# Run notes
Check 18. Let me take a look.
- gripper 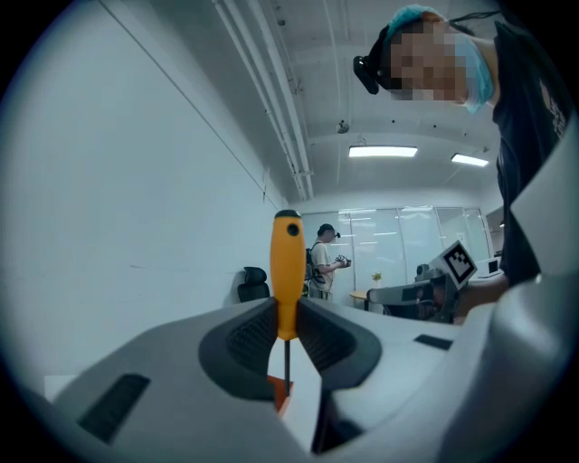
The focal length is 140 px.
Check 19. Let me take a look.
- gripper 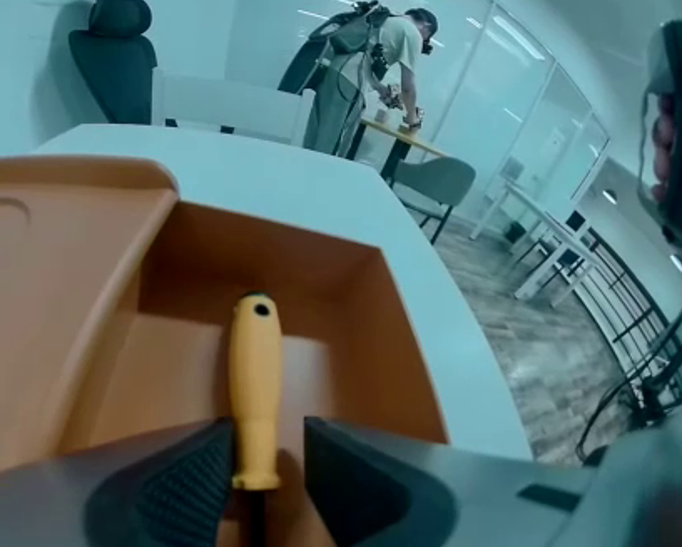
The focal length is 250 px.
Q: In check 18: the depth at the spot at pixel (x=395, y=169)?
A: 2.72 m
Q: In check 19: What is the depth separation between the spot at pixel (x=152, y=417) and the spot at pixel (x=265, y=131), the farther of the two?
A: 0.44 m
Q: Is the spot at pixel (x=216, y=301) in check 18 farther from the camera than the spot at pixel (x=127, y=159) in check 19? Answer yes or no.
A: yes
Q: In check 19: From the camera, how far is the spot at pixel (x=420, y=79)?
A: 2.21 m
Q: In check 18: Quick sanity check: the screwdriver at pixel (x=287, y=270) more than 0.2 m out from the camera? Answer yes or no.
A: no
